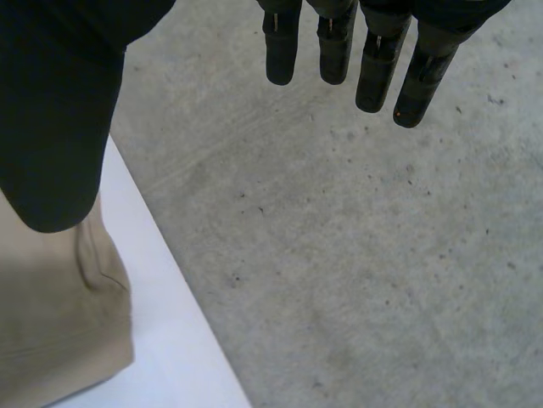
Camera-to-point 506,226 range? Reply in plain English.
49.3 cm from the camera.
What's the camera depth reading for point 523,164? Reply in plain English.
Depth: 49.8 cm.
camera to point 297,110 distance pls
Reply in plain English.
It's roughly 55.8 cm from the lens.
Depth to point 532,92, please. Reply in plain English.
Estimated at 50.6 cm.
